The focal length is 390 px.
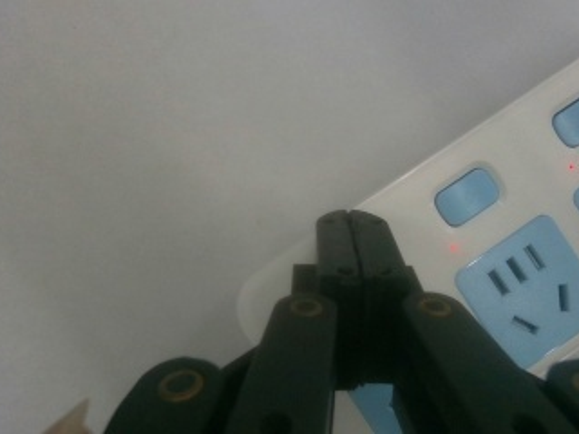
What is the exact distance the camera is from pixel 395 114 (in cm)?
14.0

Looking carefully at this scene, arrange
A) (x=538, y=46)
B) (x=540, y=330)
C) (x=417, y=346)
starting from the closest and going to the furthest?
(x=417, y=346) → (x=540, y=330) → (x=538, y=46)

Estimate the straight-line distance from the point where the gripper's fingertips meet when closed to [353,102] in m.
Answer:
0.057

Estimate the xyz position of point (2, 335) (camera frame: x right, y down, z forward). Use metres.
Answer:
(-0.100, 0.041, 0.142)

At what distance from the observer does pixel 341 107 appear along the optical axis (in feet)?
0.462

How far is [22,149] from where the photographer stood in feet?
0.473

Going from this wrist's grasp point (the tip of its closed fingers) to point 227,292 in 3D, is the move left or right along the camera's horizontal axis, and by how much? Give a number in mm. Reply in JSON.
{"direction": "left", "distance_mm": 37}

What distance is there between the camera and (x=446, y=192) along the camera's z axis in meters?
0.110

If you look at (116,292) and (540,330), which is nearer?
(540,330)

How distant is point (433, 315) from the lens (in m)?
0.067

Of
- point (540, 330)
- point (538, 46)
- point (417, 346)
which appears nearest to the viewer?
point (417, 346)

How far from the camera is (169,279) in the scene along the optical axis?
5.55 inches

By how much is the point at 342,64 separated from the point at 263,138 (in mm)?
39

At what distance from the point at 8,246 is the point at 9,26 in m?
0.079

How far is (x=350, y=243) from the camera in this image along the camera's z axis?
0.086m

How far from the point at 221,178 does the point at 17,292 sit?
0.268 ft

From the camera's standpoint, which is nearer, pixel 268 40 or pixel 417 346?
pixel 417 346

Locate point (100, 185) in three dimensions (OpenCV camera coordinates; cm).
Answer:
(-6.7, -1.1, 14.3)

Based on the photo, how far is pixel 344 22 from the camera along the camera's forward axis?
141 mm

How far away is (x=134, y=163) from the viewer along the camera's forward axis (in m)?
0.143

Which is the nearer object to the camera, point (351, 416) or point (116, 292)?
point (351, 416)

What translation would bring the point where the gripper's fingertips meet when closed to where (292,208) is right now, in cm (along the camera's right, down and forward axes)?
(-1.4, -0.9, 2.9)

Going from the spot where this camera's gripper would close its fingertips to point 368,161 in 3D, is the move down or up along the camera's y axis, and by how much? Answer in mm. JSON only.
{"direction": "up", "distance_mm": 26}

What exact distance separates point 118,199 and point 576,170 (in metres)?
0.147

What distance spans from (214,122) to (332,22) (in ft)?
0.183

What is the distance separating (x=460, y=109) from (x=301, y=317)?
0.357ft

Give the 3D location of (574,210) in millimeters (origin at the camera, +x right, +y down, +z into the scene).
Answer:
(82, -2, 108)
